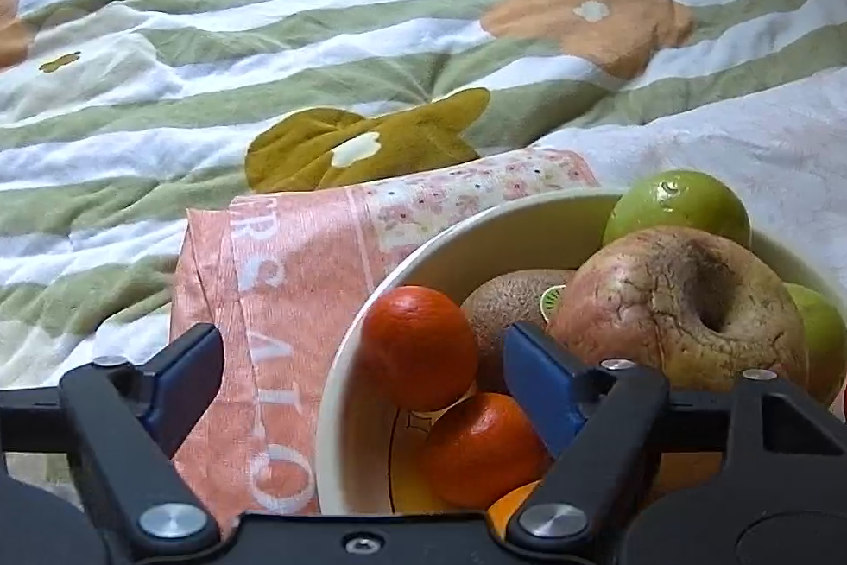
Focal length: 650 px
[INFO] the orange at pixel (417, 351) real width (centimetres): 3.5
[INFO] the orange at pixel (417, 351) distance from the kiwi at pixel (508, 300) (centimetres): 3.8
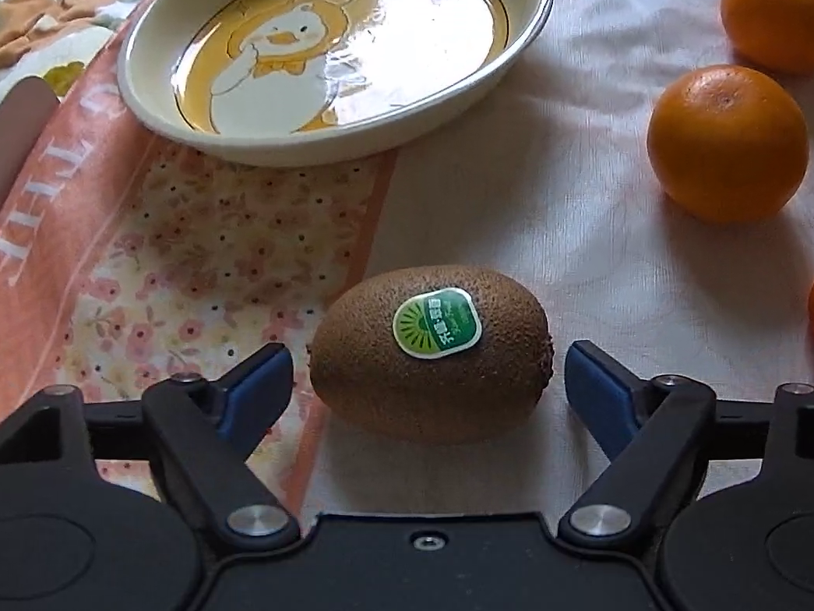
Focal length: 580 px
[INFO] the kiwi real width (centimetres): 6.2
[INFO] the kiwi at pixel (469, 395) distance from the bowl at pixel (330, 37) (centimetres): 19.3
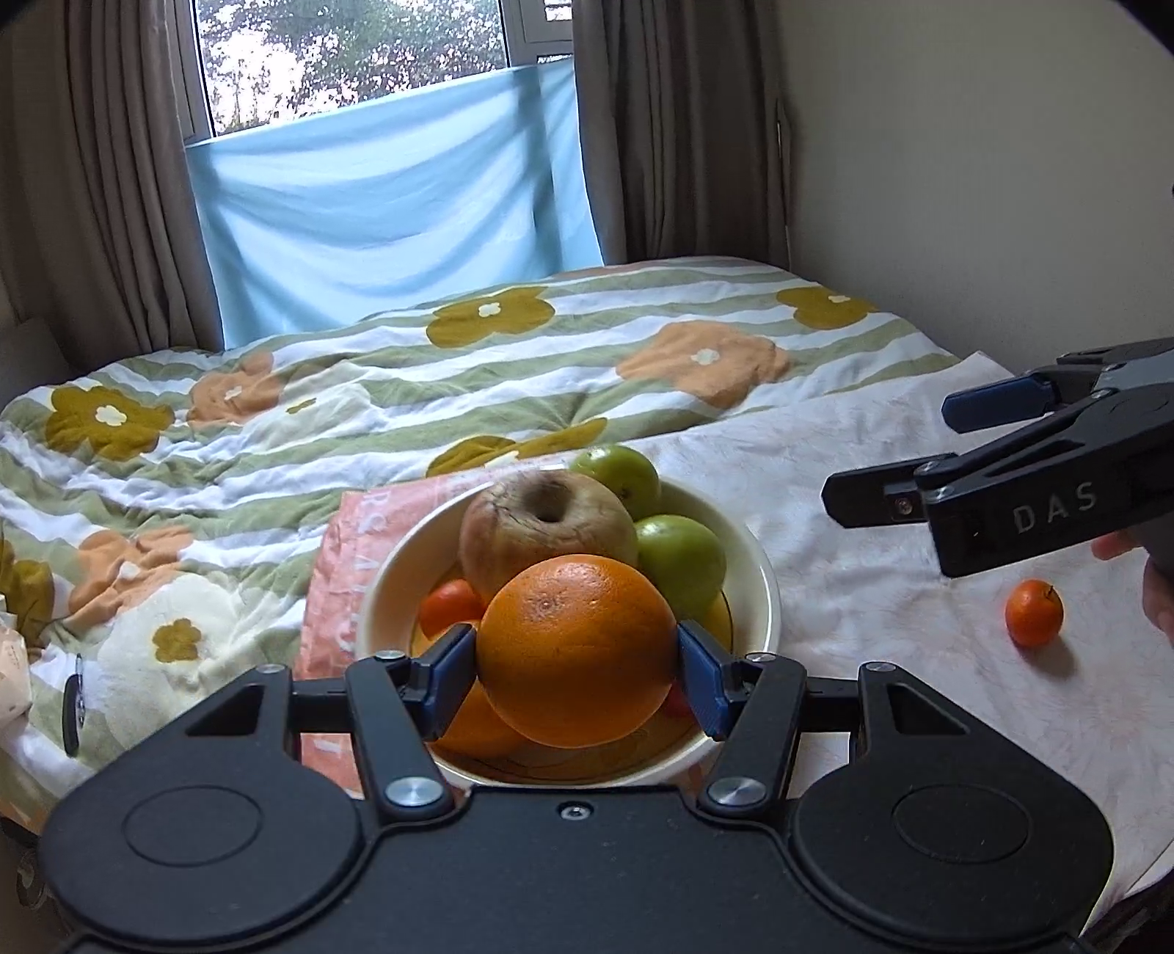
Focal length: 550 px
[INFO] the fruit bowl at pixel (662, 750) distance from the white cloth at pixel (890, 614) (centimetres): 14.8
